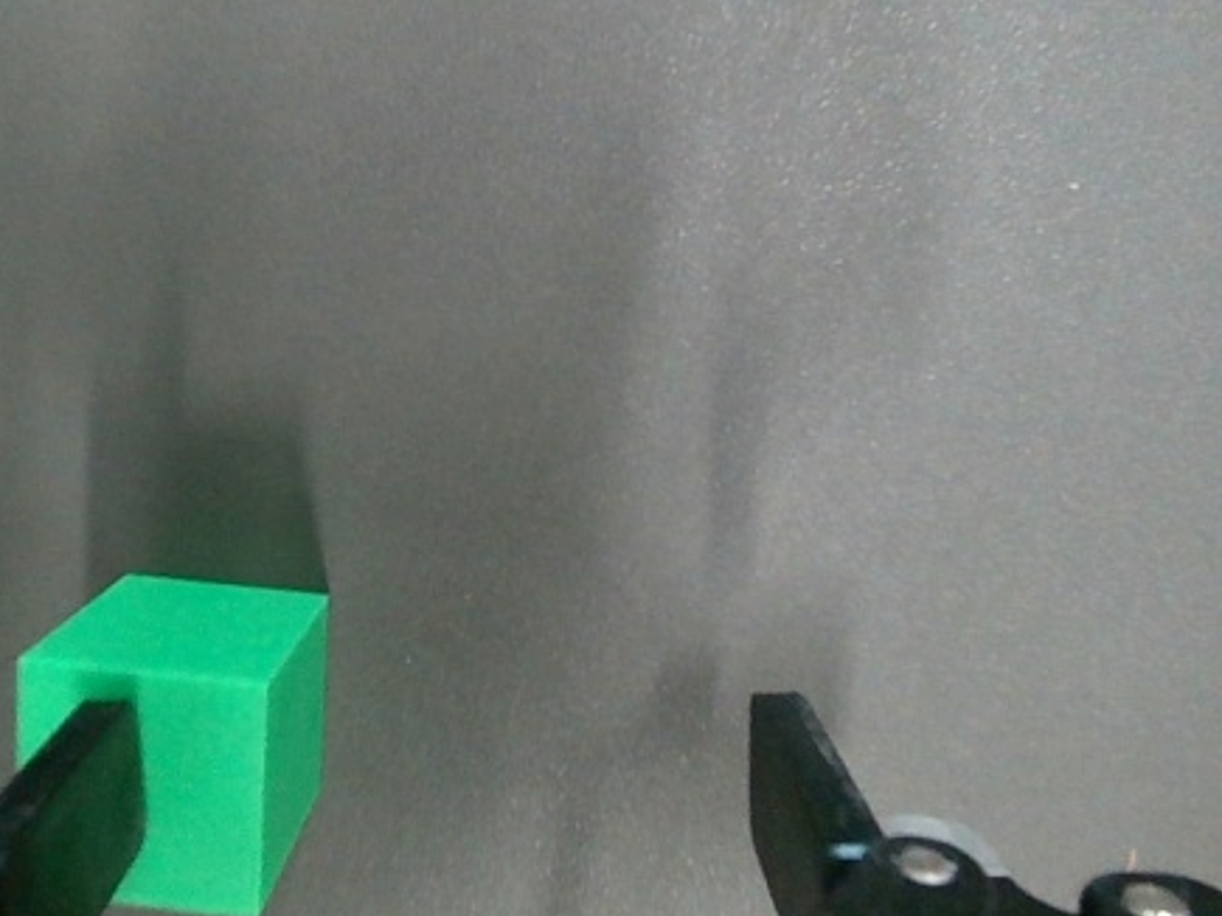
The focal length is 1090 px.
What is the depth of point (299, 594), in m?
0.176
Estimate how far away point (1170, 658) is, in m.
0.169
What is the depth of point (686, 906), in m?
0.180
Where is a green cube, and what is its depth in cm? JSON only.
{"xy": [186, 729], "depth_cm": 14.4}
